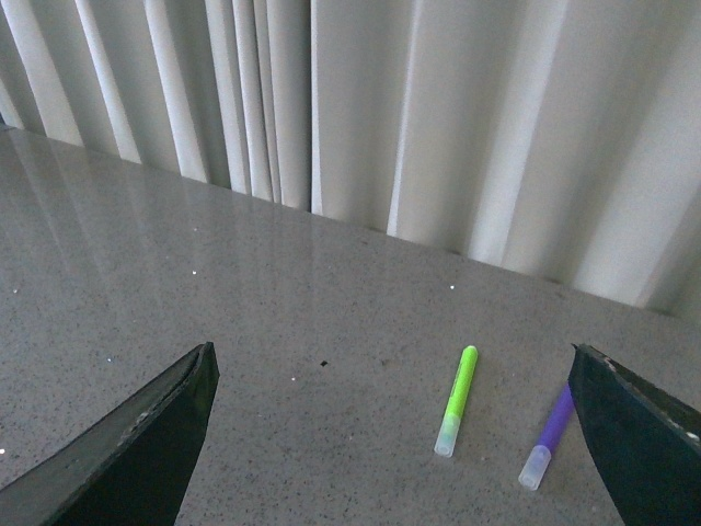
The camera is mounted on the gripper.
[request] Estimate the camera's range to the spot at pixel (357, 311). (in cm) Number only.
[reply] 52.9
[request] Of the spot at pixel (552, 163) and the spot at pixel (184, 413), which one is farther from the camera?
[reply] spot at pixel (552, 163)
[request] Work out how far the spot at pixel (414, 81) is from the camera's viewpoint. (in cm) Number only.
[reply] 53.1
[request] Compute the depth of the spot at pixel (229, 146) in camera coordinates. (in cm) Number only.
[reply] 73.1
